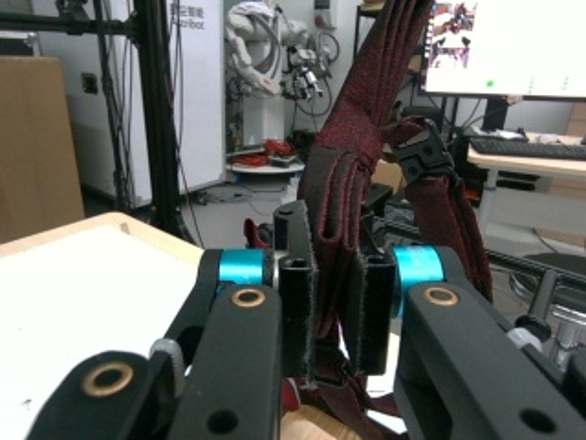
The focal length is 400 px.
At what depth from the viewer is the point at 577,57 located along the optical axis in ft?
4.407

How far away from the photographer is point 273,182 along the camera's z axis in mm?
3058

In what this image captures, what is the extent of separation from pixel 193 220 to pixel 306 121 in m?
1.748

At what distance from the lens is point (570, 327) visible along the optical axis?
41.35 inches

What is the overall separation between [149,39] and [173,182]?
49.0 centimetres

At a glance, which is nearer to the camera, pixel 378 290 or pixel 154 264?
pixel 378 290

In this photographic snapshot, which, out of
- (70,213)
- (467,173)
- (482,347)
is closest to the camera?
(482,347)

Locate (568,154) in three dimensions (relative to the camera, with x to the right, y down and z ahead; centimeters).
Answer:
(85.5, -20.2, 125.7)

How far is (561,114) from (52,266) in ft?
7.825

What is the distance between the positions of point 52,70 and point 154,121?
0.766 meters

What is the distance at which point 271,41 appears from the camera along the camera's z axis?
2934 millimetres

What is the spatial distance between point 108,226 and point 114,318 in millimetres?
276

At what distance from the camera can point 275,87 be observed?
286.4 cm

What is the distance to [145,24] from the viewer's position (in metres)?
1.253

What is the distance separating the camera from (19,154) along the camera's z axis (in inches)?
66.38

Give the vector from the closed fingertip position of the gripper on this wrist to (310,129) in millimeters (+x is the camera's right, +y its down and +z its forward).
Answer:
(151, -828, 3504)

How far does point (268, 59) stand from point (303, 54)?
316mm

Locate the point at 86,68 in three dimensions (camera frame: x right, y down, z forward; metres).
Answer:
(-1.093, -0.802, 2.059)

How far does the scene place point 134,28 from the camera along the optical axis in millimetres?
1273

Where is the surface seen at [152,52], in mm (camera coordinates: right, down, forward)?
(-459, -550, 1282)

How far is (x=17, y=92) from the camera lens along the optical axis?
1628 millimetres

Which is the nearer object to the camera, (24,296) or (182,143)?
(24,296)

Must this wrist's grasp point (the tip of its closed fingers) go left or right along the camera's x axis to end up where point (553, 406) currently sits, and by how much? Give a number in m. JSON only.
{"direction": "right", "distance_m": 0.027}

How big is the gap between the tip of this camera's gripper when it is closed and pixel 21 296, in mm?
505

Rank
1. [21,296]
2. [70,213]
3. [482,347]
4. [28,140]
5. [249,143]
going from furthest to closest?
[249,143] > [70,213] > [28,140] > [21,296] > [482,347]

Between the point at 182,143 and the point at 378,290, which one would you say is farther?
the point at 182,143

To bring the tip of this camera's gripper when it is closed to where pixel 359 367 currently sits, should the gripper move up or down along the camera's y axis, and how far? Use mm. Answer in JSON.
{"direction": "down", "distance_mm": 28}
